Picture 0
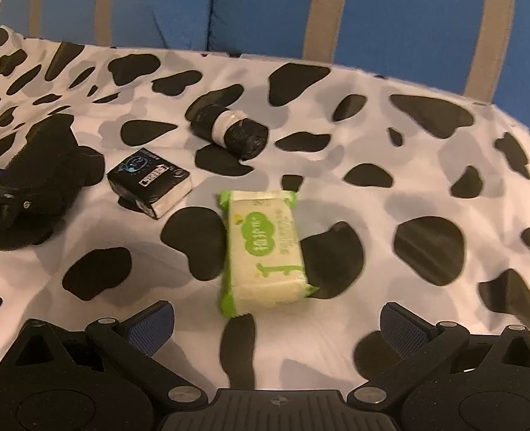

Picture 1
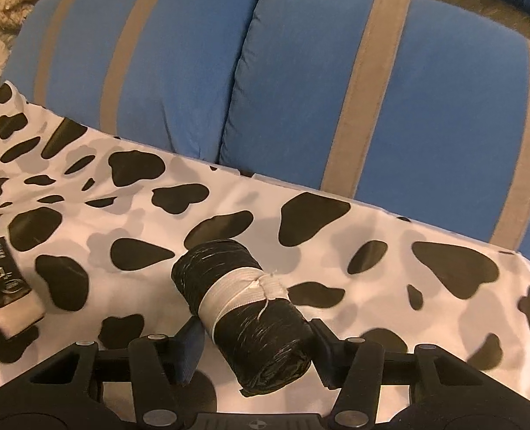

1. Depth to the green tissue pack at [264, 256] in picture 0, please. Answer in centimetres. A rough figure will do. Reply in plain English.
Approximately 22 centimetres.
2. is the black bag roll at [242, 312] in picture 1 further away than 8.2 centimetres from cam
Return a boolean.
true
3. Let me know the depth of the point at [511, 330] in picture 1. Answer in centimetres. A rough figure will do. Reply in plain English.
It's 23 centimetres away.
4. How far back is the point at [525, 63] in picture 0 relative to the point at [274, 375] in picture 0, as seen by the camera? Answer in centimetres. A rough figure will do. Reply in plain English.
The gap is 9 centimetres.
